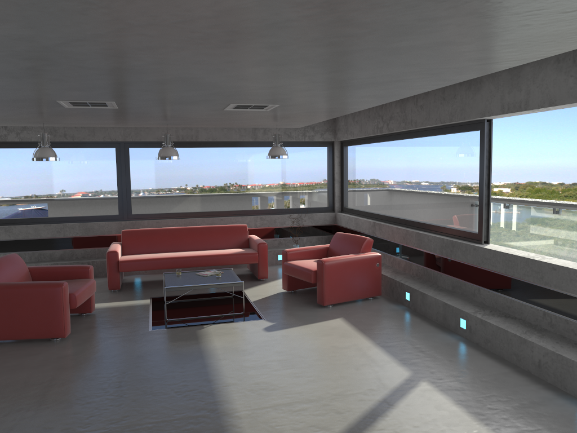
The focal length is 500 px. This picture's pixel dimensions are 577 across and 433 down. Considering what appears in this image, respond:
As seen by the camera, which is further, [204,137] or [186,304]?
[204,137]

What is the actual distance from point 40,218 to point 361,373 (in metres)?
6.99

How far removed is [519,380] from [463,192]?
268 centimetres

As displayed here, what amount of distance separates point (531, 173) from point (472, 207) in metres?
15.6

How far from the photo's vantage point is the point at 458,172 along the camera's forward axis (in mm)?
6550

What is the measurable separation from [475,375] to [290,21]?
364cm

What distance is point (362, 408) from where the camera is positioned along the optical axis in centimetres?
399

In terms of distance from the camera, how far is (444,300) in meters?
6.04

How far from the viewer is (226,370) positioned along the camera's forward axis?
4.78 m

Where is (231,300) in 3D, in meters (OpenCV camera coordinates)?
(-0.84, 1.23, 7.35)

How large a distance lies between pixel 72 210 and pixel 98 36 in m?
7.29

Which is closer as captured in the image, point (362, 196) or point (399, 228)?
point (399, 228)

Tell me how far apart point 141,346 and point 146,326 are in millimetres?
729

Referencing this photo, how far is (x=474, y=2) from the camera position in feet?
7.29

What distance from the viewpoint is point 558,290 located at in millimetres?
4761

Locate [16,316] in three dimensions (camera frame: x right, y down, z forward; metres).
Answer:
(-3.04, 1.11, 5.58)

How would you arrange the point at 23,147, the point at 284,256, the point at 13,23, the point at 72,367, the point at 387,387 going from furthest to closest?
the point at 23,147
the point at 284,256
the point at 72,367
the point at 387,387
the point at 13,23

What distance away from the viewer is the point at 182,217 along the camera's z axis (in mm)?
9761

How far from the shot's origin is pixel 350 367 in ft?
15.8

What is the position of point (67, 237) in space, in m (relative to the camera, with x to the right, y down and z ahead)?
(-4.05, 0.38, 9.18)

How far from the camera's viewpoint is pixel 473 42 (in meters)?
2.93

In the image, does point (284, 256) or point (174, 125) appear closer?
point (284, 256)

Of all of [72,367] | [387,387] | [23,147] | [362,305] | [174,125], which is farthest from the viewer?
[23,147]
